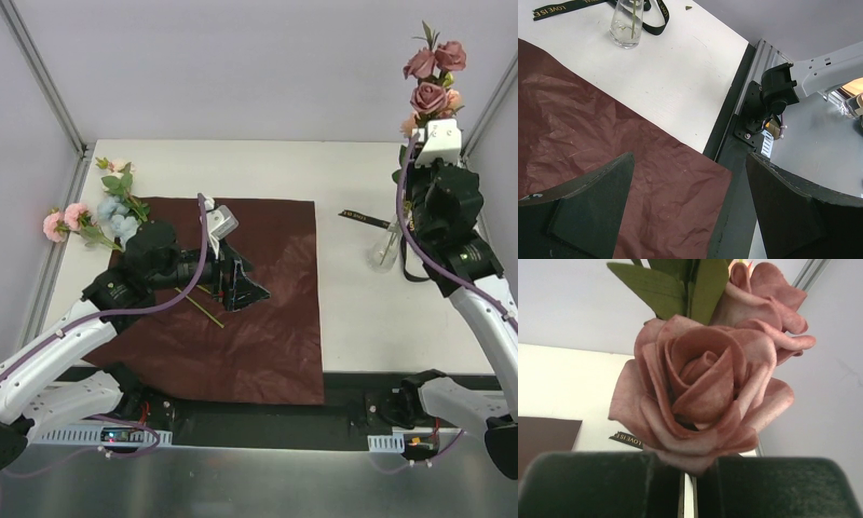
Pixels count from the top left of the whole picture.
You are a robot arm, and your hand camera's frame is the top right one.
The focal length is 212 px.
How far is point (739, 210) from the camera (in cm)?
43.9
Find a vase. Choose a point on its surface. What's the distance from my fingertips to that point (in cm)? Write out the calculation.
Where the fingertips would meet: at (689, 157), depth ≈ 14.9 cm
Vase: at (628, 24), depth ≈ 44.4 cm
Forward = object depth − fingertip depth = 44.4 − 14.9 = 29.5 cm
Right of the fingertips ≈ -13.2 cm
Down from the fingertips ≈ -24.6 cm
Distance = √(forward² + right² + down²) = √(29.5² + (-13.2)² + (-24.6)²) = 40.6 cm
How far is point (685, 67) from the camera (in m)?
0.531
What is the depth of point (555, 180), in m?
0.328
